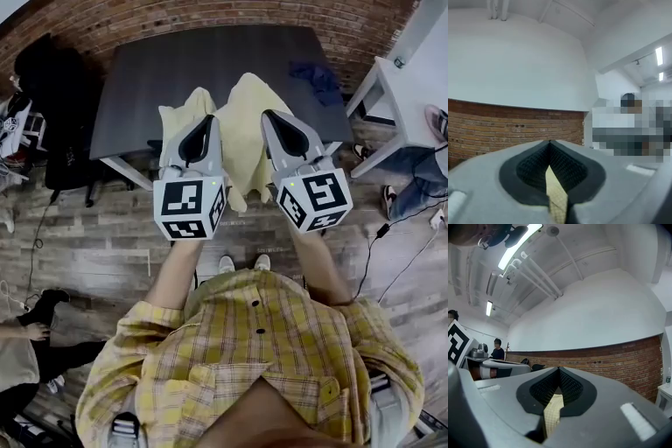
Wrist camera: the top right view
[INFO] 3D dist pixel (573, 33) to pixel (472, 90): 2.180 m
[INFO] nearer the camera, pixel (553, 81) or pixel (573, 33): pixel (553, 81)
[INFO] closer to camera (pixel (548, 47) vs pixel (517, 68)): pixel (517, 68)
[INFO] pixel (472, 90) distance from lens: 0.628 m
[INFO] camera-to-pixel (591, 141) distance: 1.460 m
